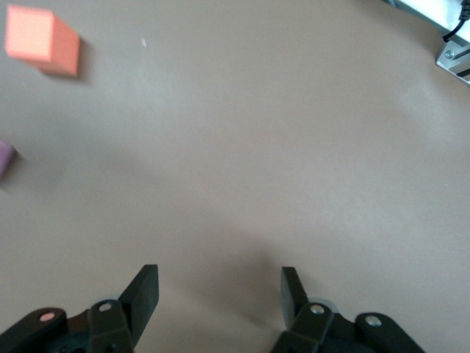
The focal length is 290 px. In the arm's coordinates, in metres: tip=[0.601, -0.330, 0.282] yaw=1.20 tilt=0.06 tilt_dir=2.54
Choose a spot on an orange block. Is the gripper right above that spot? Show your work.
Orange block: pixel (40, 40)
Going straight down, the gripper lands at: (228, 213)
Offset right in the image ≈ -0.247 m
Offset up in the image ≈ 0.246 m
Image right, in the arm's axes = (cos(yaw), sin(yaw)) = (cos(1.20), sin(1.20)) = (0.362, 0.932)
Image up, in the arm's axes = (-sin(yaw), cos(yaw)) = (-0.932, 0.362)
Move = offset right · image right + offset up · image up = -0.247 · (0.362, 0.932) + 0.246 · (-0.932, 0.362) = (-0.319, -0.141) m
Target = tip + move = (0.601, -0.330) + (-0.319, -0.141) = (0.282, -0.471) m
Length of the move = √((-0.319)² + (-0.141)²) = 0.349 m
Lined up (within 0.02 m)? 0.349 ≥ 0.02, so no
